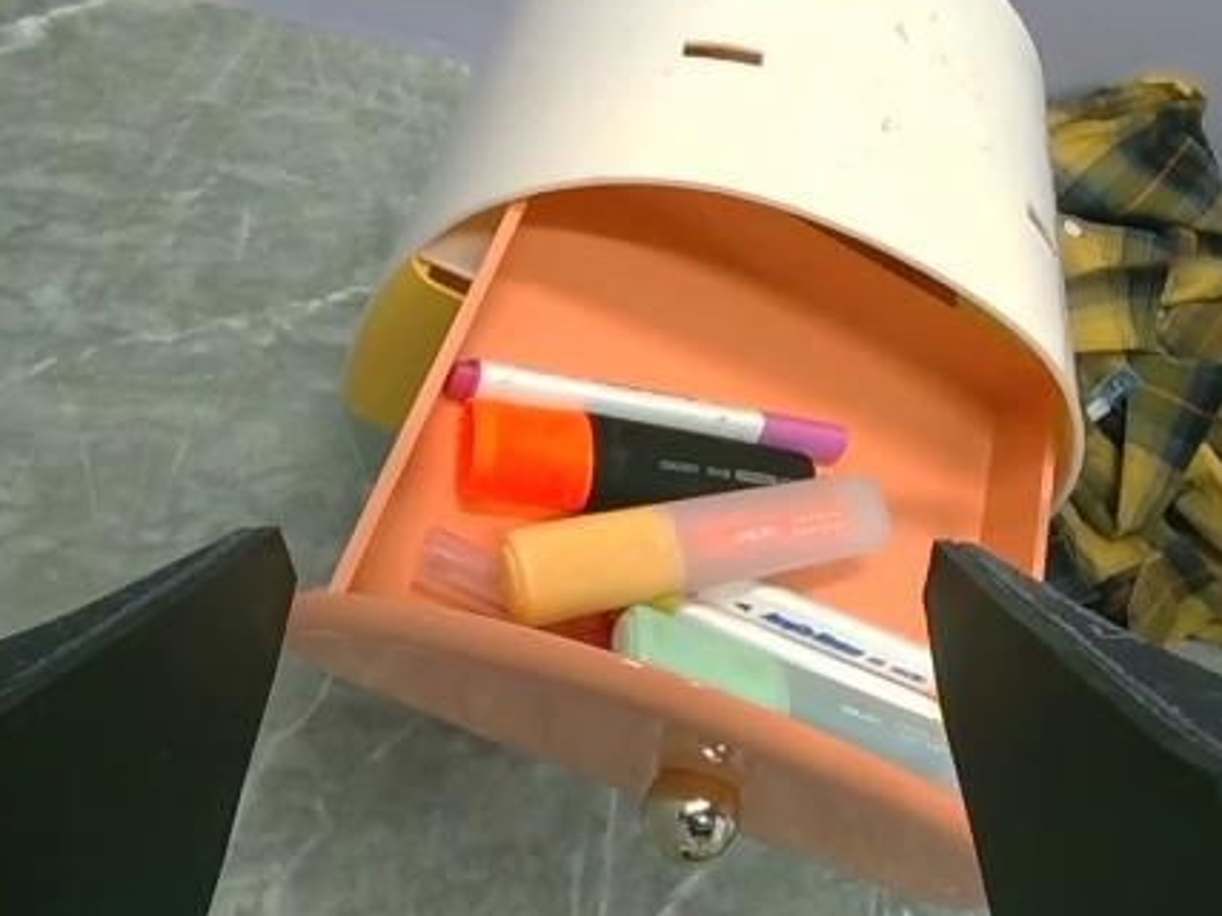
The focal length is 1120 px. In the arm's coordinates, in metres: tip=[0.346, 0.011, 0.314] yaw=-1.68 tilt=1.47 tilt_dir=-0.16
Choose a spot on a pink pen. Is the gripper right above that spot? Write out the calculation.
Pink pen: at (653, 407)
Where the gripper would land: (243, 911)
Error right in the image ≈ 0.059 m
Error up in the image ≈ 0.108 m
Image right, in the arm's axes = (cos(yaw), sin(yaw)) = (cos(-1.68), sin(-1.68)) = (-0.109, -0.994)
Image up, in the arm's axes = (-sin(yaw), cos(yaw)) = (0.994, -0.109)
Move = error right × image right + error up × image up = 0.059 × (-0.109, -0.994) + 0.108 × (0.994, -0.109) = (0.101, -0.070) m
Goal = tip + move = (0.346, 0.011) + (0.101, -0.070) = (0.447, -0.059) m
Length of the move = √(0.101² + (-0.070)²) = 0.123 m
Lined up (within 0.02 m)? 0.123 ≥ 0.02, so no
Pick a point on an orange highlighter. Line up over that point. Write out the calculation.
Orange highlighter: at (522, 453)
Where the gripper would land: (243, 911)
Error right in the image ≈ 0.022 m
Error up in the image ≈ 0.083 m
Image right, in the arm's axes = (cos(yaw), sin(yaw)) = (cos(-1.68), sin(-1.68)) = (-0.109, -0.994)
Image up, in the arm's axes = (-sin(yaw), cos(yaw)) = (0.994, -0.109)
Move = error right × image right + error up × image up = 0.022 × (-0.109, -0.994) + 0.083 × (0.994, -0.109) = (0.080, -0.031) m
Goal = tip + move = (0.346, 0.011) + (0.080, -0.031) = (0.426, -0.020) m
Length of the move = √(0.080² + (-0.031)²) = 0.086 m
Lined up to begin with (within 0.02 m)? 0.086 ≥ 0.02, so no
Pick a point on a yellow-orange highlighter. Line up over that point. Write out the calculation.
Yellow-orange highlighter: at (682, 553)
Where the gripper would land: (243, 911)
Error right in the image ≈ 0.064 m
Error up in the image ≈ 0.061 m
Image right, in the arm's axes = (cos(yaw), sin(yaw)) = (cos(-1.68), sin(-1.68)) = (-0.109, -0.994)
Image up, in the arm's axes = (-sin(yaw), cos(yaw)) = (0.994, -0.109)
Move = error right × image right + error up × image up = 0.064 × (-0.109, -0.994) + 0.061 × (0.994, -0.109) = (0.054, -0.070) m
Goal = tip + move = (0.346, 0.011) + (0.054, -0.070) = (0.400, -0.059) m
Length of the move = √(0.054² + (-0.070)²) = 0.088 m
Lined up to begin with (within 0.02 m)? 0.088 ≥ 0.02, so no
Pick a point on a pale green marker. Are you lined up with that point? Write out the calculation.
Pale green marker: at (768, 676)
Where the gripper would land: (243, 911)
Error right in the image ≈ 0.091 m
Error up in the image ≈ 0.035 m
Image right, in the arm's axes = (cos(yaw), sin(yaw)) = (cos(-1.68), sin(-1.68)) = (-0.109, -0.994)
Image up, in the arm's axes = (-sin(yaw), cos(yaw)) = (0.994, -0.109)
Move = error right × image right + error up × image up = 0.091 × (-0.109, -0.994) + 0.035 × (0.994, -0.109) = (0.025, -0.094) m
Goal = tip + move = (0.346, 0.011) + (0.025, -0.094) = (0.371, -0.083) m
Length of the move = √(0.025² + (-0.094)²) = 0.097 m
Lined up (within 0.02 m)? 0.097 ≥ 0.02, so no
